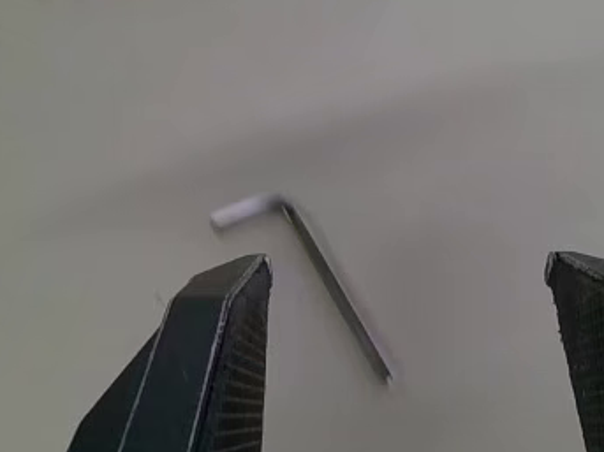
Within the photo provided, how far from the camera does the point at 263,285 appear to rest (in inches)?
4.06

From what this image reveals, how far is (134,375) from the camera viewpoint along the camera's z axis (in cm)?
6.9

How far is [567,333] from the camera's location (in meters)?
0.10

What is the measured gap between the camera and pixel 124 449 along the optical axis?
2.45 inches

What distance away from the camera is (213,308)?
77 mm

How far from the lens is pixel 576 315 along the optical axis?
0.09 meters

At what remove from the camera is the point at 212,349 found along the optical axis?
0.235 ft

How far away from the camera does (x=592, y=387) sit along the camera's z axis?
0.283 feet

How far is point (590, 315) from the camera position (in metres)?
0.09

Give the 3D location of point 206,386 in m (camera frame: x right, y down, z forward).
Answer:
(-0.009, 0.016, 0.068)
